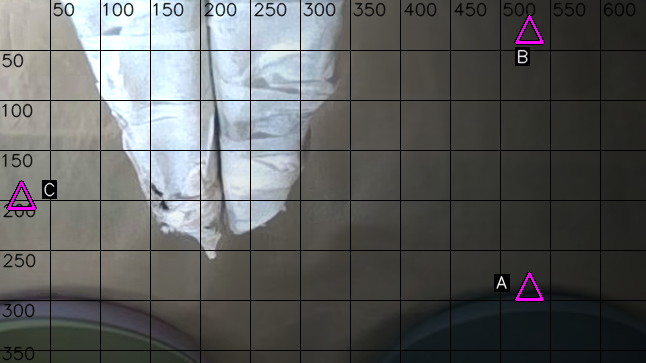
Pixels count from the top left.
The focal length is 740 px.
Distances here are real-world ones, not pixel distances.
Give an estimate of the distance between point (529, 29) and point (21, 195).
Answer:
34.9 centimetres.
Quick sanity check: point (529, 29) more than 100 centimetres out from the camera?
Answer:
No.
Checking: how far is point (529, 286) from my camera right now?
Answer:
43.8 centimetres.
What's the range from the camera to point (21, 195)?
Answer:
42.7 centimetres.
